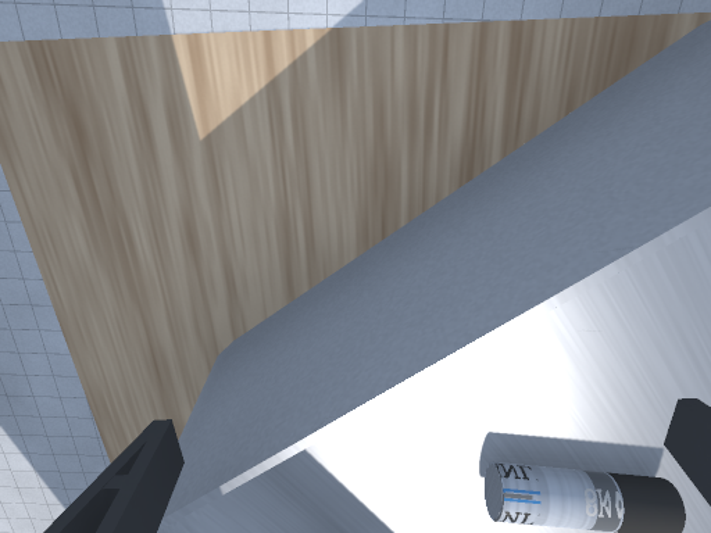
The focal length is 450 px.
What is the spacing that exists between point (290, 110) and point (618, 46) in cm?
9.1

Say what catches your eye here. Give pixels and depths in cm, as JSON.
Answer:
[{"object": "battery", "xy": [582, 500], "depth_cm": 16.8}]

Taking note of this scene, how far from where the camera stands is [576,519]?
16.8cm

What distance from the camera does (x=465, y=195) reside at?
132 mm

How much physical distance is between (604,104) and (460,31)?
0.043 metres

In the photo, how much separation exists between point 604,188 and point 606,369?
0.329 ft

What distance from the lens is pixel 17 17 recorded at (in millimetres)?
121

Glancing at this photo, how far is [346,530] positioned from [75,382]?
0.130 metres

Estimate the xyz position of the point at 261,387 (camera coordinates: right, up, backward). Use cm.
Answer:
(-2.5, -3.2, -11.9)

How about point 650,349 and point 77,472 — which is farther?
point 77,472

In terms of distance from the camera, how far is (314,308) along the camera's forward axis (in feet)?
0.454

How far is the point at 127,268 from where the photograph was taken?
152mm

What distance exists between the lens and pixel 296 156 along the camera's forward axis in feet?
0.446

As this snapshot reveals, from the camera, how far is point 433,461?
0.606 ft

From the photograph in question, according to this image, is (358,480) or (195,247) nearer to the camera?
(195,247)

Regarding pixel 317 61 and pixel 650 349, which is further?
pixel 650 349

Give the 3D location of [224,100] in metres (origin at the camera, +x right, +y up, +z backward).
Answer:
(-0.037, 0.047, -0.129)

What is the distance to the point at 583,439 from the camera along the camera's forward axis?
179 millimetres
